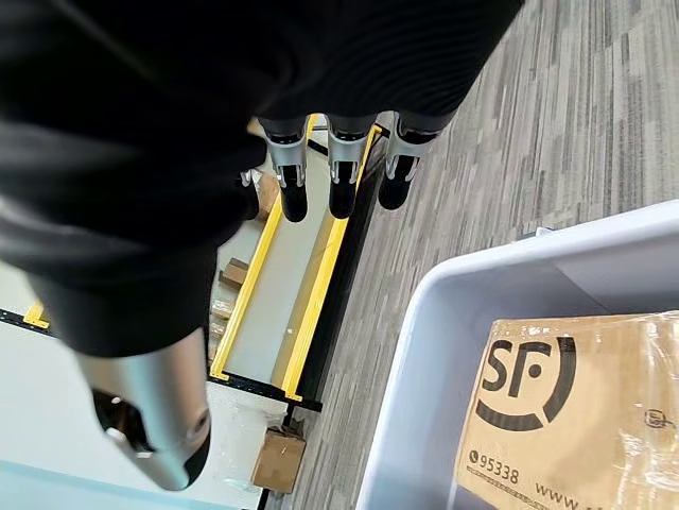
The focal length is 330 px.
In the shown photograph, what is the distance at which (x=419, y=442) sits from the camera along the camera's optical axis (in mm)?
335

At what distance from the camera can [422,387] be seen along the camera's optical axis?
1.124 ft

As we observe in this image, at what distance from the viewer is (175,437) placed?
113mm

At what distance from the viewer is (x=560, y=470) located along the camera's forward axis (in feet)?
0.680

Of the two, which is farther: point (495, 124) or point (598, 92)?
point (495, 124)

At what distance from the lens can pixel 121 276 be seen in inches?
2.53

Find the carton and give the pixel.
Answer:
(562, 415)

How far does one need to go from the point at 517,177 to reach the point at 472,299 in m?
0.724

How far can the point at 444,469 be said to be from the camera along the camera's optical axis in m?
0.332

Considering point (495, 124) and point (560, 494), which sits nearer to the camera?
point (560, 494)

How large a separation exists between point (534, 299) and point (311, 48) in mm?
283

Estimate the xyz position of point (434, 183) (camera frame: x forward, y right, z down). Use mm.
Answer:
(1296, 431, -344)

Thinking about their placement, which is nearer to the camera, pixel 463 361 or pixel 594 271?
pixel 594 271

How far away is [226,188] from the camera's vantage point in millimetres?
68

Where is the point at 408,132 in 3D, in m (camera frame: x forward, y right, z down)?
(0.112, 0.029, -0.047)

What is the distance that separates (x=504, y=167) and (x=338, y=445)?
1.102 m

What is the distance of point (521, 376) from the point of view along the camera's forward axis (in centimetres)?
25.7

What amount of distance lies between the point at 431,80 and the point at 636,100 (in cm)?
89.1
